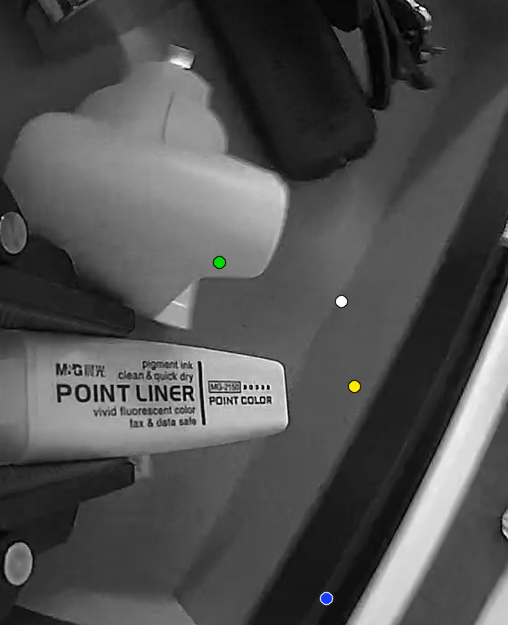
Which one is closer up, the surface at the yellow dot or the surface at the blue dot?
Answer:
the surface at the blue dot
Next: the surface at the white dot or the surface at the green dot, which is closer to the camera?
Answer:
the surface at the green dot
